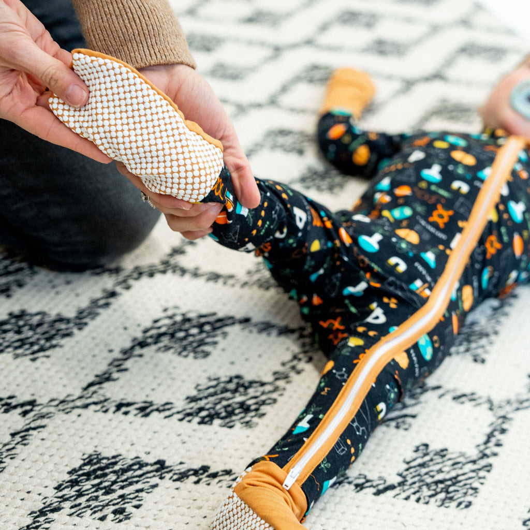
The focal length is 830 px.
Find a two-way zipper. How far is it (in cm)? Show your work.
Position in the image: (410, 325)
Edges: (288, 486), (527, 142)
Size in pixels = √((527 - 288)² + (486 - 142)²) = 419 px
Actual size ≈ 35.0 cm
Depth = focal length × actual size / size in pixels = 830 × 35.0 / 419 = 69.3 cm
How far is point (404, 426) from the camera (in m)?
0.70
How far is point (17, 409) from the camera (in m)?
0.68
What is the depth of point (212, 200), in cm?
60.2
